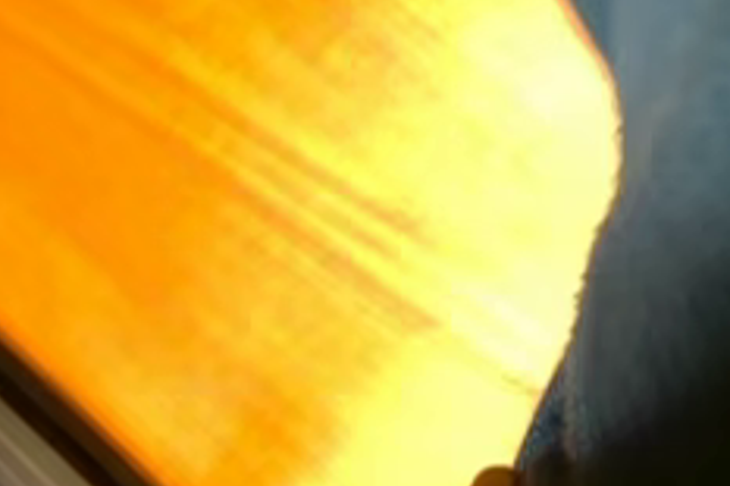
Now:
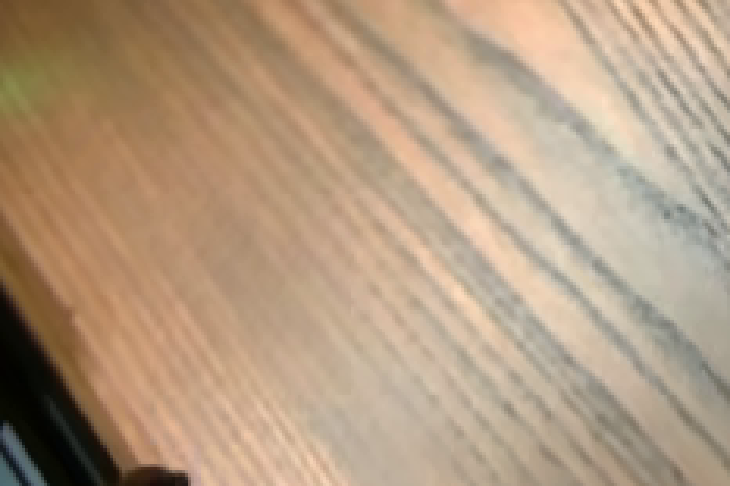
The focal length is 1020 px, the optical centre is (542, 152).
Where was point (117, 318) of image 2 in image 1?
out of view
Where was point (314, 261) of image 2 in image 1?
[8, 103]
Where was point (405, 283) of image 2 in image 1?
[47, 93]
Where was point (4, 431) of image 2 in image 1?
out of view
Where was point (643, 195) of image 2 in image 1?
out of view
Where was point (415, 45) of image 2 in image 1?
out of view
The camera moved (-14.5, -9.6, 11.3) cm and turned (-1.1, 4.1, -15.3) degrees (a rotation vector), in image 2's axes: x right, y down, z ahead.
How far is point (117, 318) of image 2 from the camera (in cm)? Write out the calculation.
Match in image 1: out of view, so can't triangulate
Depth by eye ≈ 26.2 cm
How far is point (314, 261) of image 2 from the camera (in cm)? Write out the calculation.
Match in image 1: (8, 103)
Lens distortion: small
Corrected for the turn = (8, 103) rotated by (1.1, -4.1, 15.3) degrees = (-53, -74)
Disparity in x = -53 − 314 = -367 px
Pixels from centre = -53 − 542 = -595 px
Depth = (focal length × move right − pixels from centre × move ahead) ÷ disparity = (1020 × (-14.5) − (-595) × 11.3) ÷ (-367) = (-14790 − (-6723.5)) ÷ (-367) = -8066.5 ÷ (-367) = 22.0 cm
